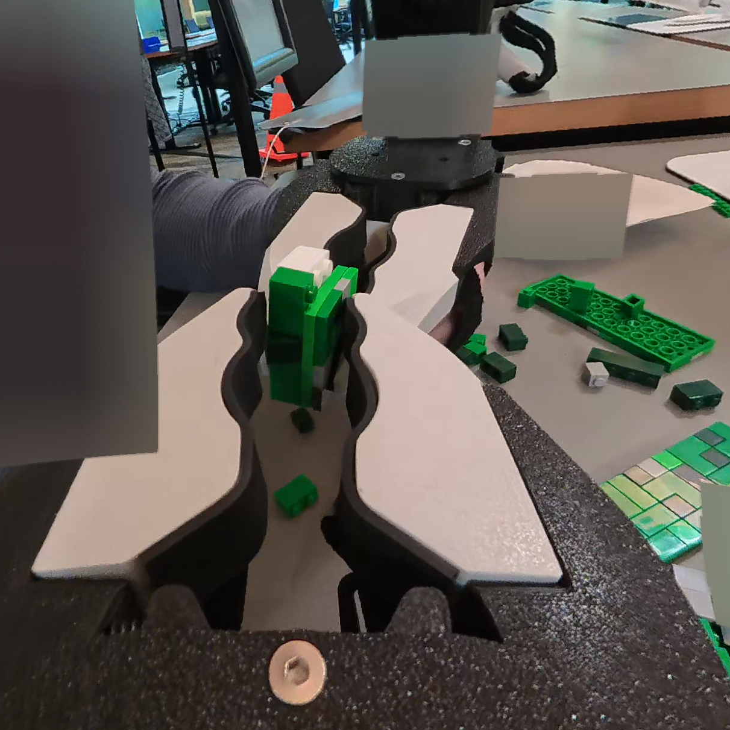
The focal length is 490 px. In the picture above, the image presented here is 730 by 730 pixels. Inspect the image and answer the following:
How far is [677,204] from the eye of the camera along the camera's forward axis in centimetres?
37.6

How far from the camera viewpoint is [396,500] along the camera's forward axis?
74 millimetres

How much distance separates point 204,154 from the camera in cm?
361.8

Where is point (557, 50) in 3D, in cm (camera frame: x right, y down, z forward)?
(32.6, -55.5, 86.9)

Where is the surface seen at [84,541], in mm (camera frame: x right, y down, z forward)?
(-38, 23, 62)

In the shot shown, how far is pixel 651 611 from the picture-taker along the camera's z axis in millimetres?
66

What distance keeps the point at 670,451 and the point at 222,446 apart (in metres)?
0.205

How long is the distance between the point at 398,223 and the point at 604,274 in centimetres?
22.3

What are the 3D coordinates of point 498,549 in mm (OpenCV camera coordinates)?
(17, 24, 70)

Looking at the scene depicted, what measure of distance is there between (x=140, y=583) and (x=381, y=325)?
71mm

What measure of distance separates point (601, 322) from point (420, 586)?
0.873 ft

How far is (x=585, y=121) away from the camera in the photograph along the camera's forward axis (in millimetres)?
567

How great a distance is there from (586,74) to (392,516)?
78.5 cm

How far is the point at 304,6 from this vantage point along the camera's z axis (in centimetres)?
94.6

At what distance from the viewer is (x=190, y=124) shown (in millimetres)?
4064

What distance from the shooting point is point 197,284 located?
1.178 ft

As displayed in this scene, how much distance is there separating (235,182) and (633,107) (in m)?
0.464

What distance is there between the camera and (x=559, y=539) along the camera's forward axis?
0.238 feet
